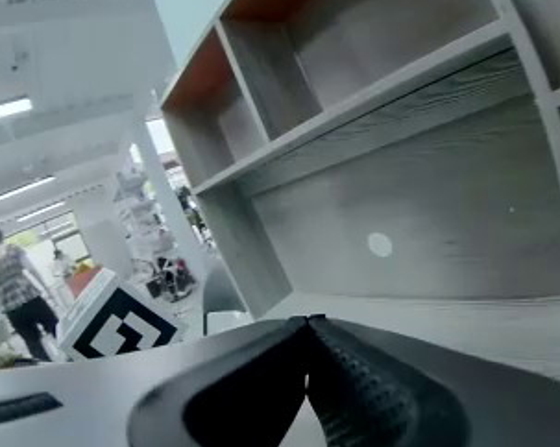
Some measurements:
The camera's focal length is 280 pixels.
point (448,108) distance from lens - 281mm.
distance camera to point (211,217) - 632mm.
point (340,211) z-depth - 505mm.
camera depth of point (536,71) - 130mm.
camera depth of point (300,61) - 416mm.
